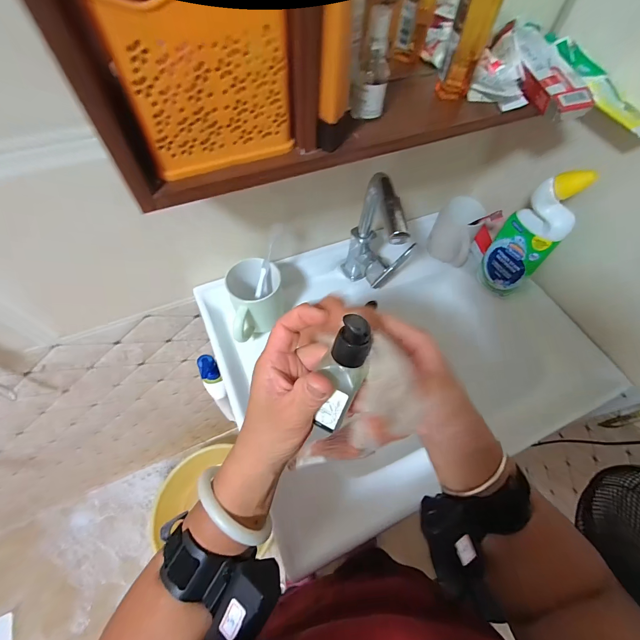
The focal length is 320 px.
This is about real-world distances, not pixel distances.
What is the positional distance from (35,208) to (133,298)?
18.5cm

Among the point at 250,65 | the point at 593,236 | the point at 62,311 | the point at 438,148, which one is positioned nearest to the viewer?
the point at 250,65

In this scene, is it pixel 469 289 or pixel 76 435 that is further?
pixel 76 435

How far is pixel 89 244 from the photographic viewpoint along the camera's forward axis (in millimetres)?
509

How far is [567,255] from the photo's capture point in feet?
1.664

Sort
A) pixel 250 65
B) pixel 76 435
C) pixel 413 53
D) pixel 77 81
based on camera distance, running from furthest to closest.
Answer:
pixel 76 435 → pixel 413 53 → pixel 250 65 → pixel 77 81

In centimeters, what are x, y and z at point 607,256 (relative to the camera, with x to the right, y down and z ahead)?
(42.1, -9.2, 45.4)

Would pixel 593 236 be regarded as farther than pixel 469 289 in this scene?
No

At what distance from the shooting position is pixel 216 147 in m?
0.291

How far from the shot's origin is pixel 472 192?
603 millimetres

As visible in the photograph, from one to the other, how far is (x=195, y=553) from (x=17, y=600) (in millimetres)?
1613

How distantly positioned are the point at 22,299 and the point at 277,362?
46.1 cm

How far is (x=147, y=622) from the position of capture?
21.7 centimetres

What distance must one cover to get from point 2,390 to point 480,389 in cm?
83.7

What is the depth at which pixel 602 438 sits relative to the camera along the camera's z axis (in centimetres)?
69.9

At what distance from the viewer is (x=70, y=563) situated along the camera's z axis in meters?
1.149

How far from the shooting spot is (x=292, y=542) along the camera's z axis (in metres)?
0.374

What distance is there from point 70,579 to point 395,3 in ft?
5.548

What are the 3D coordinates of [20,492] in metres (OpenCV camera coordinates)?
(-0.953, 0.554, 1.014)

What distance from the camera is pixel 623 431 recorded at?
0.653m

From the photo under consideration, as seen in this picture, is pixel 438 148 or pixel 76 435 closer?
pixel 438 148

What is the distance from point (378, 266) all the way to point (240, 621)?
468 millimetres

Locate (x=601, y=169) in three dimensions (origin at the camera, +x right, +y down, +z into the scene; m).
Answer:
(0.382, -0.203, 0.425)
